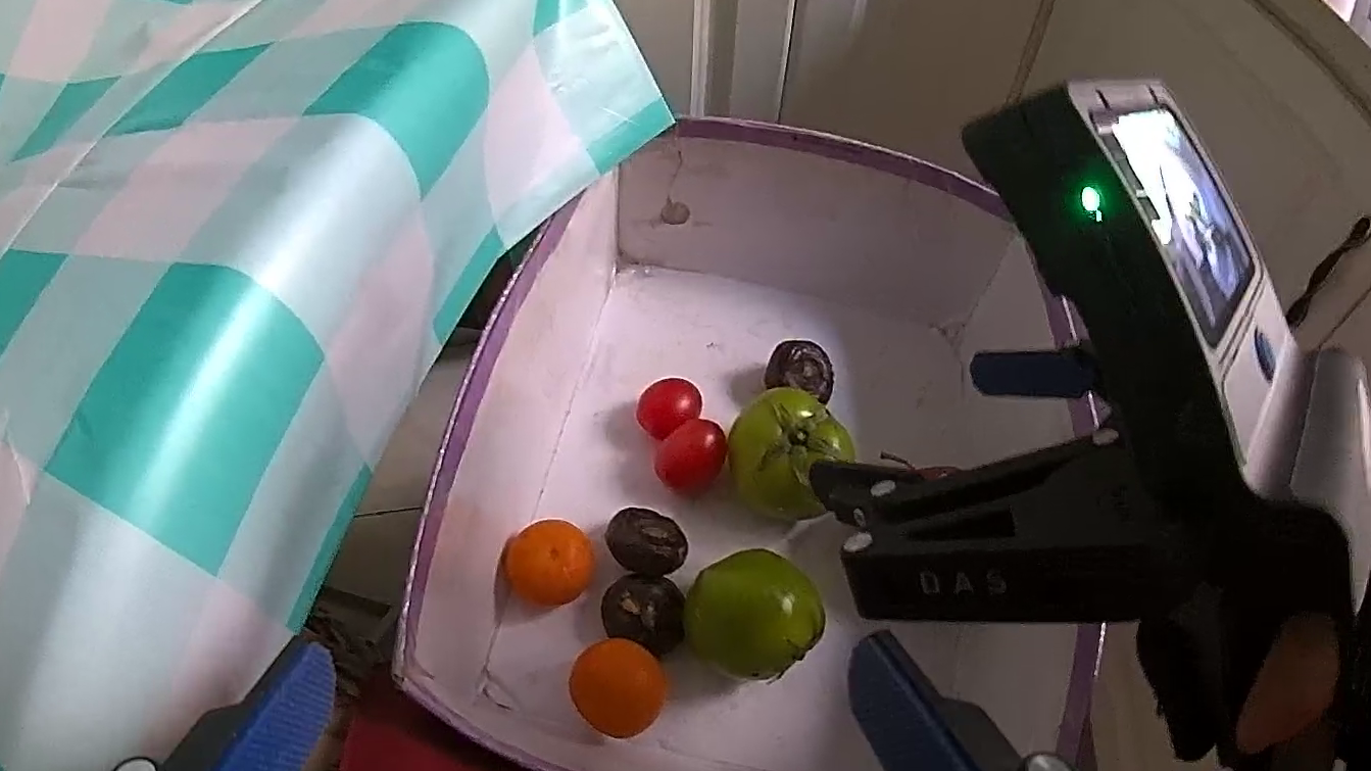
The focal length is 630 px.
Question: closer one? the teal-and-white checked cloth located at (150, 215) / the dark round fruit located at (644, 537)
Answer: The teal-and-white checked cloth is the nearer one.

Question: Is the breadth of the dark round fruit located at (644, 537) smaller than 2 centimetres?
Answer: no

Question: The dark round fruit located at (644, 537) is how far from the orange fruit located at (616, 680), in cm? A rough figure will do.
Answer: Straight line: 7 centimetres.

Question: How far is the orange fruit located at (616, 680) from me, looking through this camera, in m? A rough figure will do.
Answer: 0.24 metres from the camera.

